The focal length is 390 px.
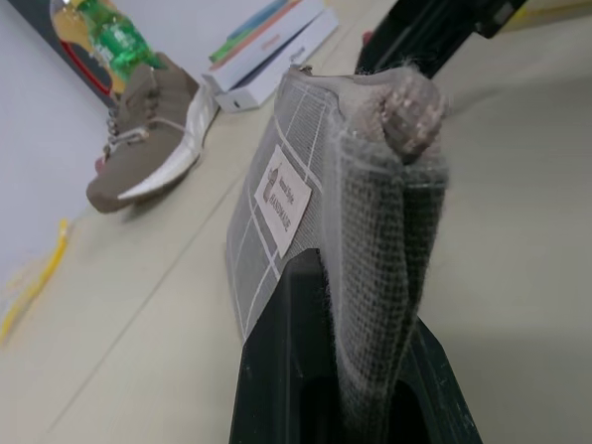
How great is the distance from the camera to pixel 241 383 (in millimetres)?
61

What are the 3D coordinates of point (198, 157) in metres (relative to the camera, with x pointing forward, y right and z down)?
(0.459, -0.114, -0.075)

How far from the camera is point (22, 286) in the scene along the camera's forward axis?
0.505m

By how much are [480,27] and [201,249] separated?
0.756 ft

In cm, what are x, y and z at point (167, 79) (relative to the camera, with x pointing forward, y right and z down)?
(49.3, -16.2, -17.9)

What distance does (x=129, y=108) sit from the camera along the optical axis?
1.537 feet

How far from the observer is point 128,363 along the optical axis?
0.830ft

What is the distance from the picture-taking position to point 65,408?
0.257 meters

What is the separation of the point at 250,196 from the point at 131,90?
372 mm

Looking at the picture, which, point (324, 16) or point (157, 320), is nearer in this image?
point (157, 320)

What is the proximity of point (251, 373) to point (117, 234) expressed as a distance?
42.5cm

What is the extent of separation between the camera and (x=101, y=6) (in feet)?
1.603

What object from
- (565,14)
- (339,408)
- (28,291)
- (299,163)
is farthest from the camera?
(28,291)

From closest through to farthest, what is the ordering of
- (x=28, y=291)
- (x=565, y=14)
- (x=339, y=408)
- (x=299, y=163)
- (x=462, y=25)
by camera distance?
(x=339, y=408)
(x=299, y=163)
(x=462, y=25)
(x=565, y=14)
(x=28, y=291)

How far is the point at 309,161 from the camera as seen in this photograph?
122 millimetres

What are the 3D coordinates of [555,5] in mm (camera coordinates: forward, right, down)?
(268, 175, -147)

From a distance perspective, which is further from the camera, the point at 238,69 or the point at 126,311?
the point at 238,69

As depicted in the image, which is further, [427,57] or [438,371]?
[427,57]

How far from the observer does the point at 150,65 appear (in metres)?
0.502

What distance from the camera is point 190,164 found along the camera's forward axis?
1.459 ft

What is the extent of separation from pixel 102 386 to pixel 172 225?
0.159m

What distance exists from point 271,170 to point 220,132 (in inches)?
14.28

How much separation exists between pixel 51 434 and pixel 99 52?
1.436ft
